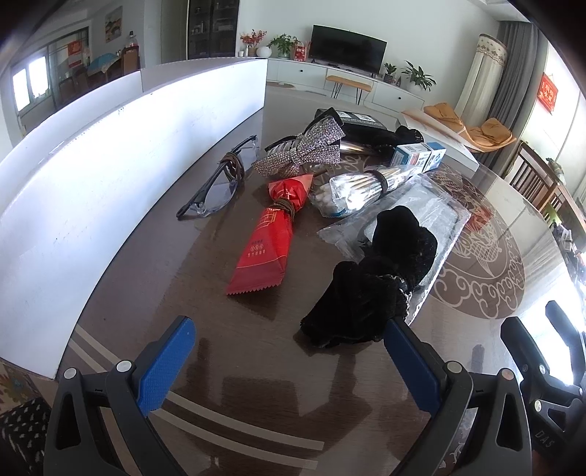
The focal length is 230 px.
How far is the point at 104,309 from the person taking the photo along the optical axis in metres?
0.122

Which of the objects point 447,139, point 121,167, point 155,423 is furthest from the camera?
point 447,139

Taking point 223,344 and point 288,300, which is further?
point 288,300

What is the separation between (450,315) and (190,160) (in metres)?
0.299

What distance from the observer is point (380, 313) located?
0.112 meters

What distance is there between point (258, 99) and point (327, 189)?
27.6 cm

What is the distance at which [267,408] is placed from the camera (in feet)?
0.347

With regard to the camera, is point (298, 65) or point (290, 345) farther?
point (298, 65)

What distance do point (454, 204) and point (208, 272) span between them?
0.302m

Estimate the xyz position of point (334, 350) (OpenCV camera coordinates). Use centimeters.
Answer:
(3.0, 6.0, 13.0)

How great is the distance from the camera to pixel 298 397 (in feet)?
0.364

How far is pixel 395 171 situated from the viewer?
0.217 meters

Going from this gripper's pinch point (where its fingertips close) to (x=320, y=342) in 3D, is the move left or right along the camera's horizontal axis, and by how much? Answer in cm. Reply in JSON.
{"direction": "right", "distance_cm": 2.0}

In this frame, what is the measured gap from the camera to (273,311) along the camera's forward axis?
142 mm

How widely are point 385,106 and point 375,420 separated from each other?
117.09 inches

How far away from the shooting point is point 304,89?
2.240 metres

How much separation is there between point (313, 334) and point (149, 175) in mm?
182

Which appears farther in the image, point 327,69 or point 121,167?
point 327,69

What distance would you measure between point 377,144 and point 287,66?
9.147 feet

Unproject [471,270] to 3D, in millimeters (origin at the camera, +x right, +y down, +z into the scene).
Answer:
(200, 18, 184)

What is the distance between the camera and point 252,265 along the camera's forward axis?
14.1 cm

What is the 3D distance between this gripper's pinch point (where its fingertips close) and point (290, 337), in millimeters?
17

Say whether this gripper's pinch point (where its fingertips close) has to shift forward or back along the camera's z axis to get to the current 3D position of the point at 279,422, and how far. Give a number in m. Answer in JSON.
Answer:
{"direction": "back", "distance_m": 0.029}

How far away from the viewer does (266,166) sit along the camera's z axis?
0.652ft

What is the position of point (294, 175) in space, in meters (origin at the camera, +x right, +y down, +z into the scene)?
(0.007, -0.072, 0.198)

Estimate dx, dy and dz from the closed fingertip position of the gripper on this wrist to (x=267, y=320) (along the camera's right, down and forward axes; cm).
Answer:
(-1.2, 0.7, 0.7)

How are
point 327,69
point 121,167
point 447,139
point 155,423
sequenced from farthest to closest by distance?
point 327,69 → point 447,139 → point 121,167 → point 155,423
